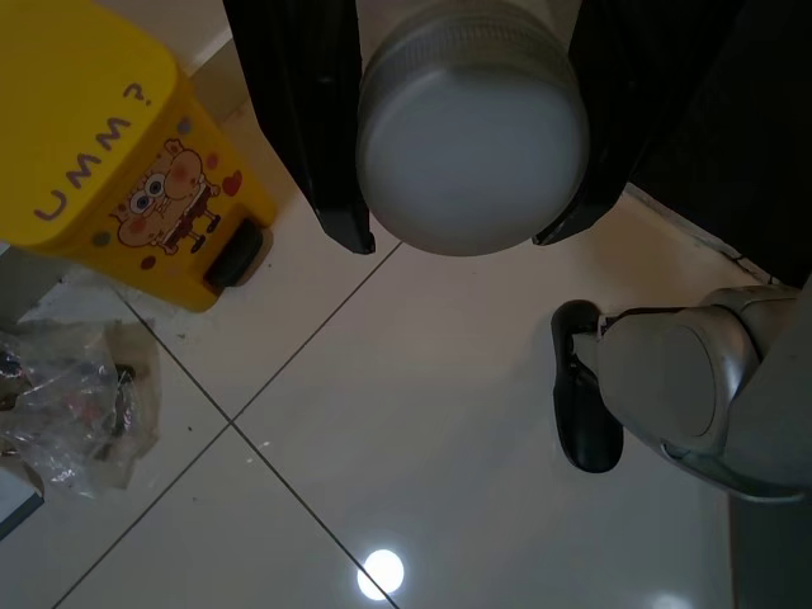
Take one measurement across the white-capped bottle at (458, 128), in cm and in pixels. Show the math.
True span ≈ 3.4 cm
Opposite edges: (358, 128), (588, 128)
Span in pixels = 588 - 358 = 230 px
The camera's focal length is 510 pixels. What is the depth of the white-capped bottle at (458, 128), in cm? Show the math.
Distance = focal length * true span / span in pixels = 510 * 3.4 / 230 = 7.5 cm
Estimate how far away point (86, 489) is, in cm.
61.0
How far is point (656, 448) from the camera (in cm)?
31.8
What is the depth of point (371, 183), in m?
0.079
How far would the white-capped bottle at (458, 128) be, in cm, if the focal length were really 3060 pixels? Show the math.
Distance = focal length * true span / span in pixels = 3060 * 3.4 / 230 = 45.2 cm
